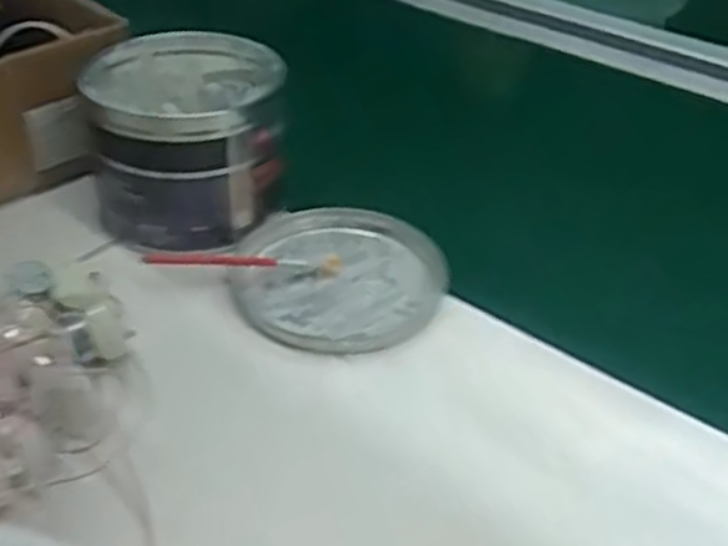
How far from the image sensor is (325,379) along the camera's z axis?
0.49 meters

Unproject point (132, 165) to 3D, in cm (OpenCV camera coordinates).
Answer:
(-14.0, -6.5, 52.7)

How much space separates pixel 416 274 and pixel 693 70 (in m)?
0.45

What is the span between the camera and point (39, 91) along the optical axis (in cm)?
56.8

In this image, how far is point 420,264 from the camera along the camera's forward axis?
0.57 metres

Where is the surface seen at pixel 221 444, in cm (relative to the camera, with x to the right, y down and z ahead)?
(-7.3, 8.8, 45.3)

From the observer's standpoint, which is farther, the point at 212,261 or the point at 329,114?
the point at 329,114

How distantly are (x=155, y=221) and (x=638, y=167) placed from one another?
1.734ft

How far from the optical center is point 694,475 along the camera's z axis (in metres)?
0.45

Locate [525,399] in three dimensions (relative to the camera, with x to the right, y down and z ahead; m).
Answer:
(0.087, 0.068, 0.486)

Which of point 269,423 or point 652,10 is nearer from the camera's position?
point 269,423

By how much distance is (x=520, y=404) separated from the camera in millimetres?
483

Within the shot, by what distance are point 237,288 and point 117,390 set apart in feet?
0.35

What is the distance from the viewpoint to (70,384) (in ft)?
1.37

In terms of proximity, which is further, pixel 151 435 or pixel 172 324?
pixel 172 324

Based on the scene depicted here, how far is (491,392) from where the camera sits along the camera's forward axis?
0.49 metres

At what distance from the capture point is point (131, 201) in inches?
21.35

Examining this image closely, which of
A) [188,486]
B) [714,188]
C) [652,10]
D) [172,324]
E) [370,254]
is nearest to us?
[188,486]

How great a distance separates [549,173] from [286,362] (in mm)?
528

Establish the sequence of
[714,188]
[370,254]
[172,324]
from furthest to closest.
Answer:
[714,188]
[370,254]
[172,324]

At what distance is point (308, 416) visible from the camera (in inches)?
18.48

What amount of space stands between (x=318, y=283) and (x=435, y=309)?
2.94 inches

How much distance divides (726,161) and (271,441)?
0.56m
